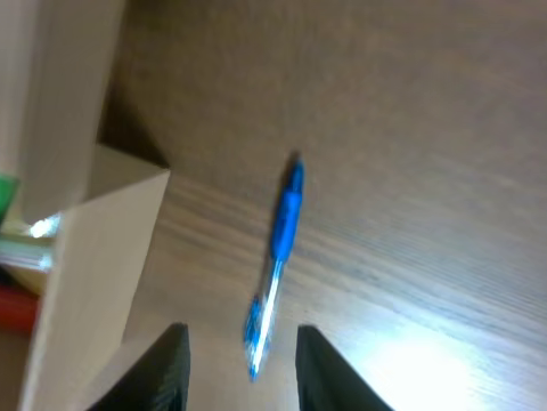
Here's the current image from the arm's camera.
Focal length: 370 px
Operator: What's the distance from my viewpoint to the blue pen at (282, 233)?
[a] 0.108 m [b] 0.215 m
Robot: b
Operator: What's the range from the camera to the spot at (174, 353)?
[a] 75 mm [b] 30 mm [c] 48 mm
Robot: a
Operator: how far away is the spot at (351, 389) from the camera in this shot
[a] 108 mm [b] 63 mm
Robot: b
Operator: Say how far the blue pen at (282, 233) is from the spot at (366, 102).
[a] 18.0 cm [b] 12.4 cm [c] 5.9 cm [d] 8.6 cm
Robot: d
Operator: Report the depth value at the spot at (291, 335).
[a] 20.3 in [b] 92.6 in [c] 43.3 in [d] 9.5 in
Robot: d
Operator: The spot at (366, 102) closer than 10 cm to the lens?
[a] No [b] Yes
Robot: a
